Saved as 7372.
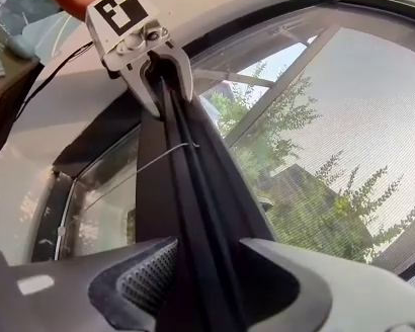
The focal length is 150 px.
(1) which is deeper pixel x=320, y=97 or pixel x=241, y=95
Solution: pixel x=241, y=95
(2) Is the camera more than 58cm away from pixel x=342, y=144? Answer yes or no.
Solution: No.
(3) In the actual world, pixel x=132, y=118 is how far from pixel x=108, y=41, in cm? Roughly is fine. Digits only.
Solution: 40
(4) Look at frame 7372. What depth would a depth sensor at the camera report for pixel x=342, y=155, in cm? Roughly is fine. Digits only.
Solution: 34
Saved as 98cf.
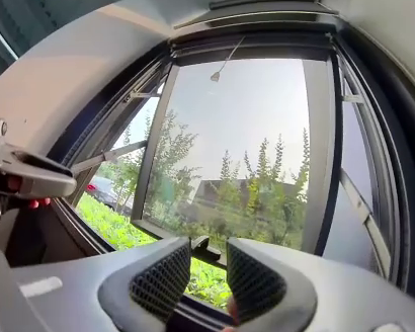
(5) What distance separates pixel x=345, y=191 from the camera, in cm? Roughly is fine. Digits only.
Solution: 30
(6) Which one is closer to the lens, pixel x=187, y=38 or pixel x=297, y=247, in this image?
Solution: pixel x=297, y=247
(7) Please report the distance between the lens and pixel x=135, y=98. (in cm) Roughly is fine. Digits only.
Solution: 54
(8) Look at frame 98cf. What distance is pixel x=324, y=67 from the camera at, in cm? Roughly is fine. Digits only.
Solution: 42
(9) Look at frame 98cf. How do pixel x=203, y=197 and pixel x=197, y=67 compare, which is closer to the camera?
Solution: pixel x=203, y=197
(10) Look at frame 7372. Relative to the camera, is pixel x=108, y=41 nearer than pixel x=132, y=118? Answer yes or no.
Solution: Yes.
